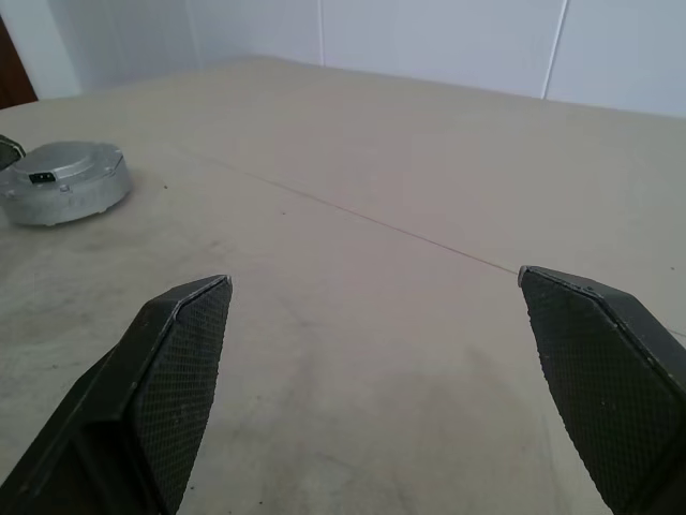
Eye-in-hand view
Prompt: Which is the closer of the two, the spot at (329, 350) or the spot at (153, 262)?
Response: spot at (329, 350)

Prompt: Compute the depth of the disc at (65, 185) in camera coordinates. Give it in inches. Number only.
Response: 11.4

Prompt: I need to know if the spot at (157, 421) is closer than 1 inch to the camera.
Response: no

